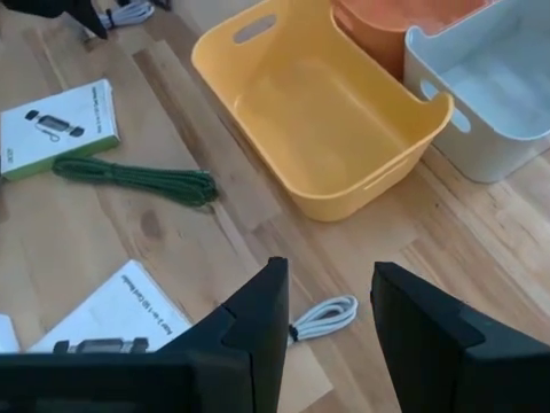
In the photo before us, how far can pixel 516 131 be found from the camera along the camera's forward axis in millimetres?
328

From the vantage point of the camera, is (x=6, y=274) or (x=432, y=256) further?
(x=6, y=274)

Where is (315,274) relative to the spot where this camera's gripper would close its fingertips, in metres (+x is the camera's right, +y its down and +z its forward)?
(0.016, 0.036, 0.194)

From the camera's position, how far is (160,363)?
35 millimetres

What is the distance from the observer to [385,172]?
0.263m

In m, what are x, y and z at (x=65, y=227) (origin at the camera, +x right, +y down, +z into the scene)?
(-0.194, 0.020, 0.357)

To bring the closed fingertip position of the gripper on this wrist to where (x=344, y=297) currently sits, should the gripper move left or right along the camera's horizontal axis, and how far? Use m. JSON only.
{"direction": "right", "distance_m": 0.037}

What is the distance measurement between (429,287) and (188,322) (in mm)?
246

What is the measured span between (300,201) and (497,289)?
0.549 feet

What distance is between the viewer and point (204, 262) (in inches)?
12.64

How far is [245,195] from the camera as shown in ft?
1.122

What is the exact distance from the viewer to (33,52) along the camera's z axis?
1.552 feet

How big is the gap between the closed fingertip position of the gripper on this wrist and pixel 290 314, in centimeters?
19.5

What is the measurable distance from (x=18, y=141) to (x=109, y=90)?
10.3cm

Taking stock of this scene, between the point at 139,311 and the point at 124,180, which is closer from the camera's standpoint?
the point at 139,311

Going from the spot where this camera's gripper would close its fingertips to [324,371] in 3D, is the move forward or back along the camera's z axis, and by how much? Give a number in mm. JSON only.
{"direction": "forward", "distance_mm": 162}

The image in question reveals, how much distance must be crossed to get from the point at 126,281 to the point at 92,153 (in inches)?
6.03

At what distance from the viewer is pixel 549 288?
0.880ft

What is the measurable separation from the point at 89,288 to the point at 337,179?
235 millimetres

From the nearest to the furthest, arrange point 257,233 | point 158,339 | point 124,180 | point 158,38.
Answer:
point 158,339 → point 257,233 → point 124,180 → point 158,38

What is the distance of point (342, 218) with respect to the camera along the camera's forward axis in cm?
31.8

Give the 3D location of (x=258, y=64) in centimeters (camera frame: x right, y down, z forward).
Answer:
(-1.6, -14.3, 37.7)

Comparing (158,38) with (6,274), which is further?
(158,38)

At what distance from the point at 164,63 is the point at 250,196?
0.207 metres

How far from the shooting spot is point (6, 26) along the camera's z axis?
0.502 meters

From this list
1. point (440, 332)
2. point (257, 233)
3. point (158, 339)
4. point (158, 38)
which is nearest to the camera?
point (440, 332)

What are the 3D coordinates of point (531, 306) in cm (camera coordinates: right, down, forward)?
(19.3, 7.6, 26.5)
